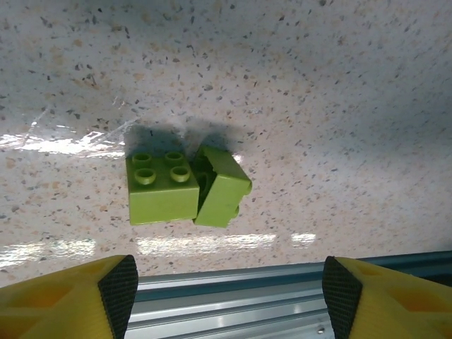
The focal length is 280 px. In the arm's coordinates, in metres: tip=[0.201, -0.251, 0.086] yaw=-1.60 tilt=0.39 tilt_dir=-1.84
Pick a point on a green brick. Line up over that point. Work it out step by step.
Green brick: pixel (164, 187)
Spot straight below the gripper: (194, 194)
Offset right in the picture ≈ -0.013 m
Offset up in the picture ≈ 0.007 m
Picture right, in the arm's axes = (cos(yaw), sin(yaw)) = (cos(-1.60), sin(-1.60)) = (-0.029, -1.000)
Picture up, in the arm's axes = (-sin(yaw), cos(yaw)) = (1.000, -0.029)
Move = offset right × picture right + offset up × picture up = -0.013 × (-0.029, -1.000) + 0.007 × (1.000, -0.029) = (0.007, 0.013) m
Goal = tip + move = (0.201, -0.251) + (0.007, 0.013) = (0.208, -0.238) m
Length of the move = √(0.007² + 0.013²) = 0.015 m
Lined up before the move (within 0.02 m)? 0.015 < 0.02, so yes
